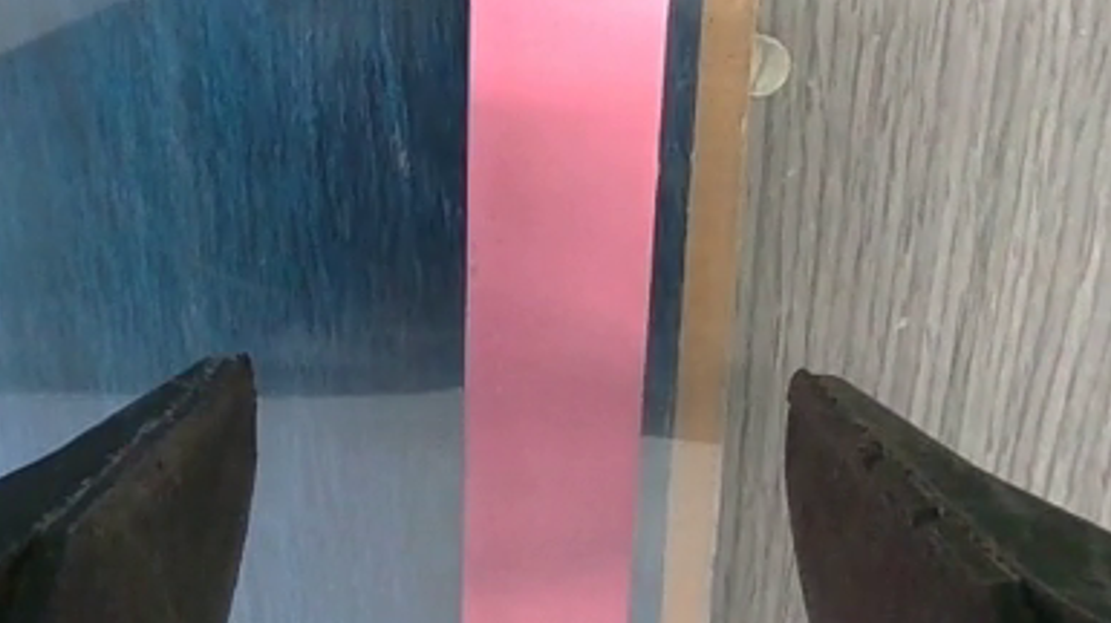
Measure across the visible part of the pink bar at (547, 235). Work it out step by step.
Actual span: about 2.1 cm
Edges: (467, 232), (652, 239)
Apparent span = sqrt((652 - 467)^2 + (239 - 232)^2) = 185 px
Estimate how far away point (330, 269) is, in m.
0.16
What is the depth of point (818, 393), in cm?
13.4
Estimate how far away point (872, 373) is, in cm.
17.0
